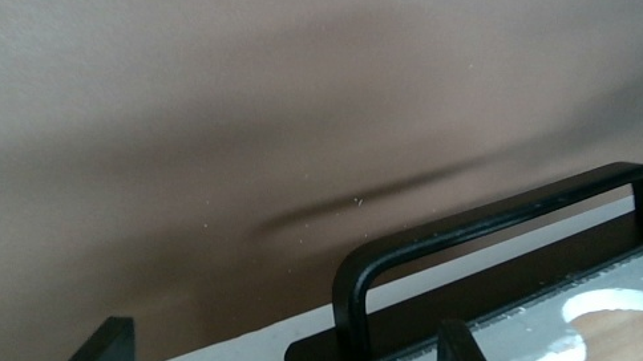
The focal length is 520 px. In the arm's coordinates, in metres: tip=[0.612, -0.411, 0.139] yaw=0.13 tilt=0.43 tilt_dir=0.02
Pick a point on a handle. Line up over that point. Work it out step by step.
Handle: at (376, 256)
Where the gripper would land: (195, 215)
Offset right in the image ≈ 0.043 m
Offset up in the image ≈ 0.012 m (measured in the arm's xy plane; from this camera angle, the point appears below the landing spot)
Image right, in the arm's axes = (cos(yaw), sin(yaw)) = (cos(0.13), sin(0.13)) = (0.992, 0.130)
Image up, in the arm's axes = (-sin(yaw), cos(yaw)) = (-0.130, 0.992)
Move = offset right * image right + offset up * image up = 0.043 * (0.992, 0.130) + 0.012 * (-0.130, 0.992) = (0.041, 0.017) m
New position = tip + move = (0.612, -0.411) + (0.041, 0.017) = (0.653, -0.394) m
Distance to move = sqrt(0.041^2 + 0.017^2) = 0.044 m
Lined up already (within 0.02 m)? 0.044 >= 0.02, so no
